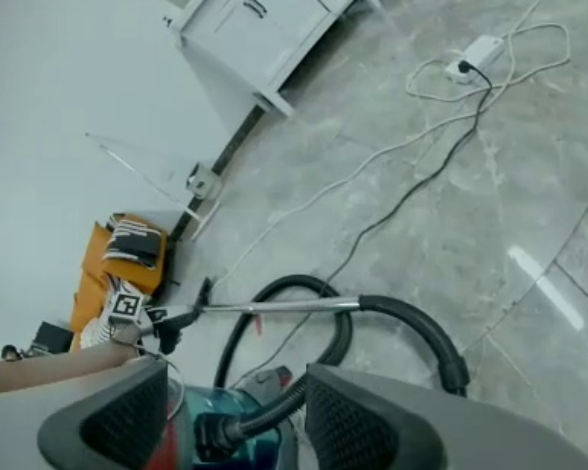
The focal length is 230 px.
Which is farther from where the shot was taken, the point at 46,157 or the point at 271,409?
the point at 46,157

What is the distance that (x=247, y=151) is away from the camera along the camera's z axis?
1.600 meters

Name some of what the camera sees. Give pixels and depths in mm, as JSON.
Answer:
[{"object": "cleaner", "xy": [218, 452], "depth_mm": 272}]

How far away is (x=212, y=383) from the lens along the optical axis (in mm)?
792

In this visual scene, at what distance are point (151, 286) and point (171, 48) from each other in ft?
5.436

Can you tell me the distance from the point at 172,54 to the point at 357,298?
71.28 inches

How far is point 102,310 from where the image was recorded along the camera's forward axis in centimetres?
159.0

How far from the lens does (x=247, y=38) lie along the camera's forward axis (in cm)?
101.3

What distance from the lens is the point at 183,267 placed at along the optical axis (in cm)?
157.5

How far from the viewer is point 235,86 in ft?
5.051

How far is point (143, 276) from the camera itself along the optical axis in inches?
51.04

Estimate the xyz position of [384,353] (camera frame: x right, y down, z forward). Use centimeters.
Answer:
(20.9, 25.1, 47.7)

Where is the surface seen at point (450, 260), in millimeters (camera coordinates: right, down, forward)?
(337, 47, 474)

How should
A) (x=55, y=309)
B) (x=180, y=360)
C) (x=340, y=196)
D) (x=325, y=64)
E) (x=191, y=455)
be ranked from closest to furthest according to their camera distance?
(x=191, y=455)
(x=340, y=196)
(x=180, y=360)
(x=325, y=64)
(x=55, y=309)

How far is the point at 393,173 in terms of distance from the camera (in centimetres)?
67.0

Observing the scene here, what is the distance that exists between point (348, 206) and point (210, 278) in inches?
32.35

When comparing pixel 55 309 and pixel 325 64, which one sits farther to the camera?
pixel 55 309

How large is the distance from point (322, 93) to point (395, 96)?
51.4 cm
